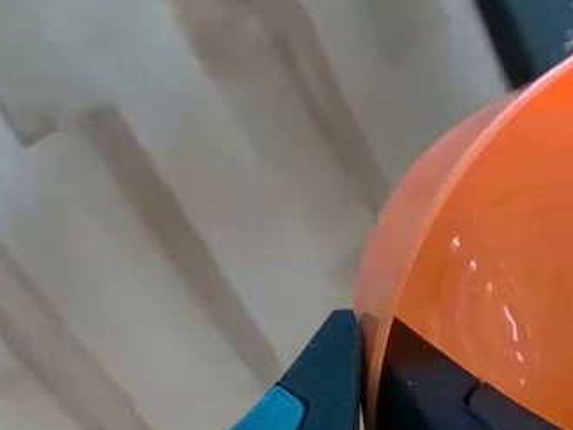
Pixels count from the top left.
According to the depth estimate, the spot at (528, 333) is 14 cm from the camera.
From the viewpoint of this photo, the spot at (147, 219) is 28 cm away.
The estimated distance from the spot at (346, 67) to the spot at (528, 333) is 19 cm.
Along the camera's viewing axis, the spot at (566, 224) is 14 cm out.
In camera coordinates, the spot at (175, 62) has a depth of 27 cm.
